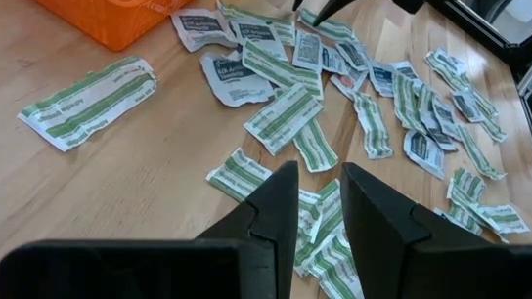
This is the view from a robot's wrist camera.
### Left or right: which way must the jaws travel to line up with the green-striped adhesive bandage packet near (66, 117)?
With respect to the fingers, the green-striped adhesive bandage packet near (66, 117) is located on the left.

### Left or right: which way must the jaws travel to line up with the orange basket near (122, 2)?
With respect to the fingers, the orange basket near (122, 2) is located on the left.

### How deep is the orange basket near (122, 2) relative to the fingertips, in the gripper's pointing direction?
Counting only the direction the gripper points, the orange basket near (122, 2) is ahead of the jaw tips by 10.4 centimetres.

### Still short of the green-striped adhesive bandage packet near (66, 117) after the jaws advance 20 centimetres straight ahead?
No.

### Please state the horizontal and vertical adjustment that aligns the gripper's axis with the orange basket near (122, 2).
The alignment correction needed for the orange basket near (122, 2) in the end effector's frame is 11.1 centimetres to the left and 6.1 centimetres up.

